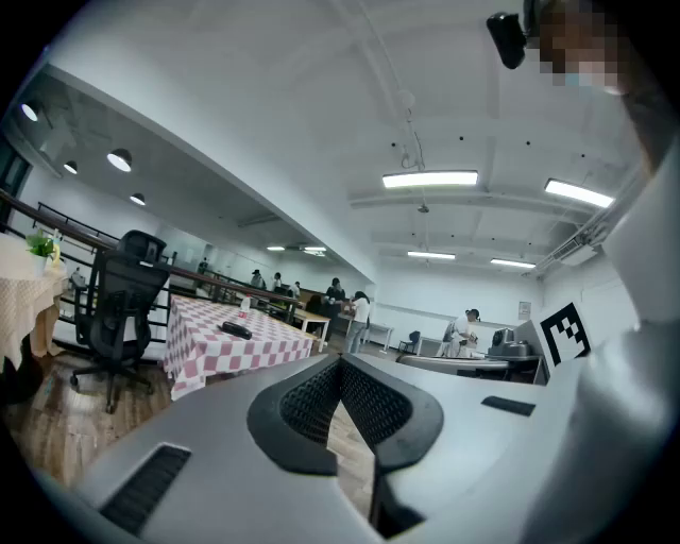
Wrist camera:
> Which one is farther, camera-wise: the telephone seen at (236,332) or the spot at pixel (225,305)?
My answer is the spot at pixel (225,305).
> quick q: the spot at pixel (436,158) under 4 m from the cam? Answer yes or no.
yes
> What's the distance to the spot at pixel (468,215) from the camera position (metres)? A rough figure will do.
The depth is 2.8 m.
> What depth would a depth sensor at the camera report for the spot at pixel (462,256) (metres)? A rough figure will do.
Approximately 4.2 m.
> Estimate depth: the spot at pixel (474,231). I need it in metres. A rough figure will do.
It's 3.1 m away.
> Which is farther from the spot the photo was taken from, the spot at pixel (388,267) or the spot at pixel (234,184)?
That would be the spot at pixel (388,267).
